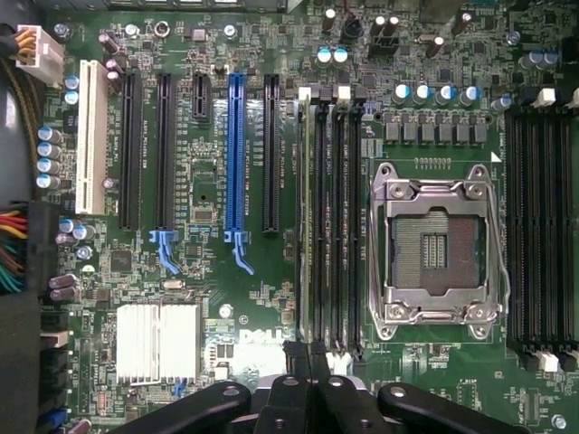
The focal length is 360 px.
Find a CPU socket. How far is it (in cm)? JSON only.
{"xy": [437, 270], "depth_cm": 20.7}
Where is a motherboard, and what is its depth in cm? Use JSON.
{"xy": [318, 171], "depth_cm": 21.0}
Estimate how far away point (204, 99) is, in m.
0.203
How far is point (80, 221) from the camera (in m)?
0.206
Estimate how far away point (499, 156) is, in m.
0.213
